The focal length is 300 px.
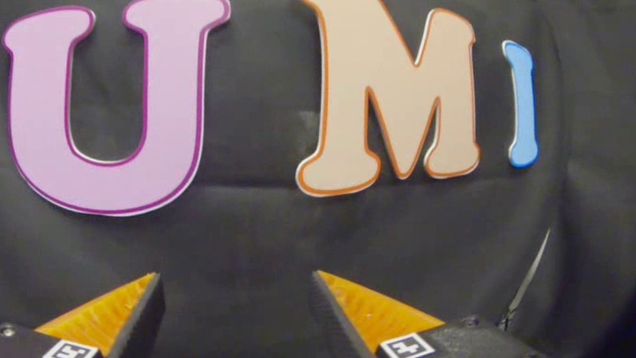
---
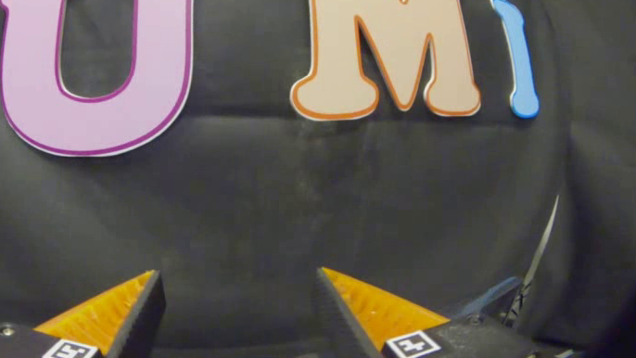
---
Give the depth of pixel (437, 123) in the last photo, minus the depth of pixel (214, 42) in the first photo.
4.2 in
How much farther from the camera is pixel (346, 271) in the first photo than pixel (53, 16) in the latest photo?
8.1 in
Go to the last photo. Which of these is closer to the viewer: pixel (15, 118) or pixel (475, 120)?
Pixel (15, 118)
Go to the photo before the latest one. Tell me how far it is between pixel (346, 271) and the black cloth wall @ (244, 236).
Roughly 6.2 in
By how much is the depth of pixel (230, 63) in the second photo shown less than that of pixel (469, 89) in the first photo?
5.6 in
